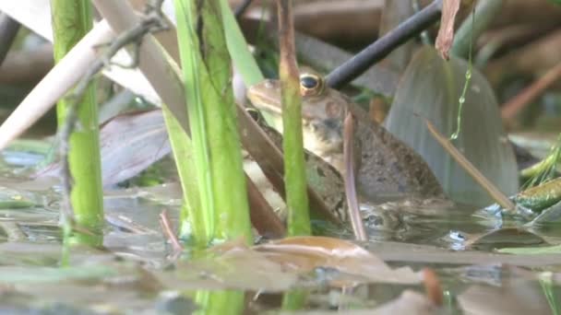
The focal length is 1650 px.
Input: Camera distance of the dry stick @ x=79, y=91? Report lengths in cm. Return JSON.
Output: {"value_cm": 45.9}
Input: How far does the brown twig @ x=351, y=180 lie from the point of view of this shot? Report lengths in cm. Return JSON.
Output: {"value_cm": 57.0}
Input: Tell me the distance from the viewpoint to the spot at pixel x=67, y=68. Report lengths in cm. Return JSON.
Output: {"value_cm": 51.0}
Input: If I'm looking through this camera, how far away is the dry brown leaf @ x=335, y=259? Report lengths in cm. Return JSON.
Output: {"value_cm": 50.3}
Input: For the log: distance between the dry brown leaf @ x=335, y=259 and the dry stick @ x=79, y=91? Report lengths in cm. Return JSON.
Output: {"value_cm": 9.9}
